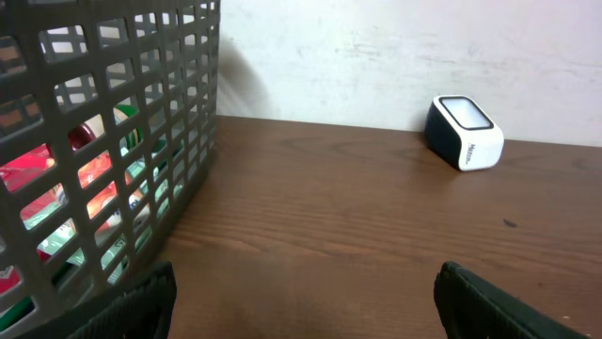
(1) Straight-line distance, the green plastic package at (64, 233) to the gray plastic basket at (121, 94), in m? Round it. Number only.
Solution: 0.09
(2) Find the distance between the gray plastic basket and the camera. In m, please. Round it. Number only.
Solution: 0.18
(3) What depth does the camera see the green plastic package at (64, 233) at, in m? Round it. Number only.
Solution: 0.17
